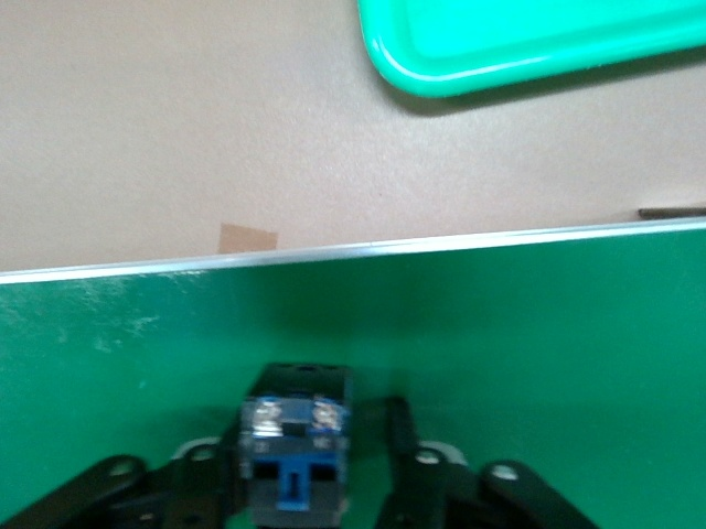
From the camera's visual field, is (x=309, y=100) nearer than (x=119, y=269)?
No

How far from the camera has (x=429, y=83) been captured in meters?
0.17

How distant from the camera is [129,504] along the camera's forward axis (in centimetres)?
10.2

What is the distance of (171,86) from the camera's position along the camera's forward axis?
205 millimetres

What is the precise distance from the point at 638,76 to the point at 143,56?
0.753 ft

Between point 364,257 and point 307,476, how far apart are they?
0.07m

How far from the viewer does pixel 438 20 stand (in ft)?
0.63

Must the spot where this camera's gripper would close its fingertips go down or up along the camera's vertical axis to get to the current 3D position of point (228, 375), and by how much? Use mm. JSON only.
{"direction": "up", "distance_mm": 21}

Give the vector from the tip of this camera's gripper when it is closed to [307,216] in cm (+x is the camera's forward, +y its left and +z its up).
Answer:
(4.5, 1.3, 8.4)

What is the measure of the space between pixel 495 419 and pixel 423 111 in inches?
5.36

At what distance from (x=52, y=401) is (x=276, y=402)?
99 millimetres

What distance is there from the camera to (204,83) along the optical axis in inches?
8.00

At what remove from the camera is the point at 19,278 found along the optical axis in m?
0.15

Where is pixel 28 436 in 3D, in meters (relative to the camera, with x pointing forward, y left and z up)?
(0.158, 0.123, -0.064)

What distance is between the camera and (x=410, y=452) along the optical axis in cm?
11.8

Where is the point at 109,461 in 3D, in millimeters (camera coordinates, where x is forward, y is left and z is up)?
(110, 64, -51)

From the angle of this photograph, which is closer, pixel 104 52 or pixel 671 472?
pixel 671 472

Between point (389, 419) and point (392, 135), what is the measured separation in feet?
0.42

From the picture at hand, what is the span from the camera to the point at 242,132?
0.20 metres

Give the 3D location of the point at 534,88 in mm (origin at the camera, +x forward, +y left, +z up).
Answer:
(193, -81, 81)

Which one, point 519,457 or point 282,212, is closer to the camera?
point 519,457

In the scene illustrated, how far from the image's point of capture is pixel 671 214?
0.19 meters

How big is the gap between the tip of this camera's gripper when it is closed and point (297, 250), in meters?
0.09

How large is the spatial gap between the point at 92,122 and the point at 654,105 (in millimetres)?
266

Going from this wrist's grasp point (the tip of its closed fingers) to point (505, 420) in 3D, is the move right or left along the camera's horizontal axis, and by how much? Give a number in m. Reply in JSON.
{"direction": "right", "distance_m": 0.062}
